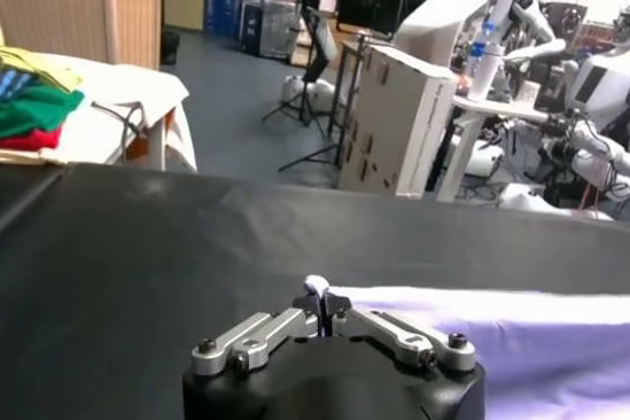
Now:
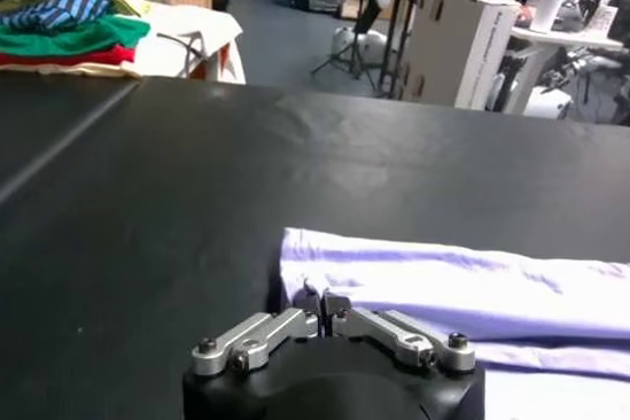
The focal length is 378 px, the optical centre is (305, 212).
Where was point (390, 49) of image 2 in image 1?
[339, 99]
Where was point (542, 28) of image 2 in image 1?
[478, 97]
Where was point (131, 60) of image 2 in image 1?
[53, 145]
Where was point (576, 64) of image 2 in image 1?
[506, 125]
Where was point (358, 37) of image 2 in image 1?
[307, 86]
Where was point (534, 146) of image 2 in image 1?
[488, 246]
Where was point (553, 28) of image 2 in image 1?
[488, 97]
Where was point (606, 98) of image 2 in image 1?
[531, 149]
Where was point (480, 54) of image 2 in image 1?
[425, 120]
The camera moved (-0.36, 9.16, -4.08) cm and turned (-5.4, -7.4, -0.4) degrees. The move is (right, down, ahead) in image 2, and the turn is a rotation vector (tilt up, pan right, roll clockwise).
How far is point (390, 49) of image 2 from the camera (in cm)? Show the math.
In image 1: (339, 99)
Lens distortion: small
With the camera's turn undone = (339, 99) rotated by (5.4, 7.4, 0.4) degrees = (392, 56)
Disparity in y = 56 − 49 = 7 px, too small to triangulate
Depth by eye ≈ 320.5 cm
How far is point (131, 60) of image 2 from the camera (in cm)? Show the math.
In image 1: (53, 145)
Lens distortion: small
With the camera's turn undone = (53, 145) rotated by (5.4, 7.4, 0.4) degrees = (115, 112)
Disparity in y = 112 − 60 = 52 px
Pixels from centre = 112 − 212 = -100 px
Depth = (focal length × move down − pixels from centre × move ahead) ÷ disparity = (378 × 9.16 − (-100) × (-4.08)) ÷ 52 = (3462.48 − 408) ÷ 52 = 3054.48 ÷ 52 = 58.7 cm
